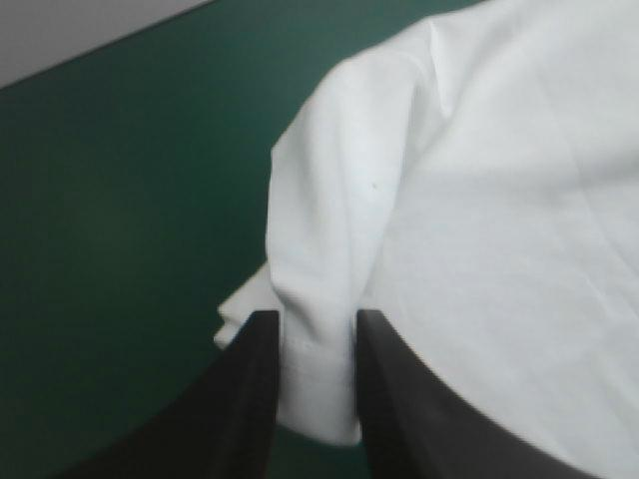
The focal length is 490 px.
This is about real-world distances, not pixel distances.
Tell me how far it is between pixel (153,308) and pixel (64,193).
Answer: ~92 millimeters
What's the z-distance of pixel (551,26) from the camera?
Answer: ~266 millimeters
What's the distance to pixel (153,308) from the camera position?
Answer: ~268 millimeters
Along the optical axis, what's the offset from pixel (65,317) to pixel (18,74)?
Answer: ~47 millimeters
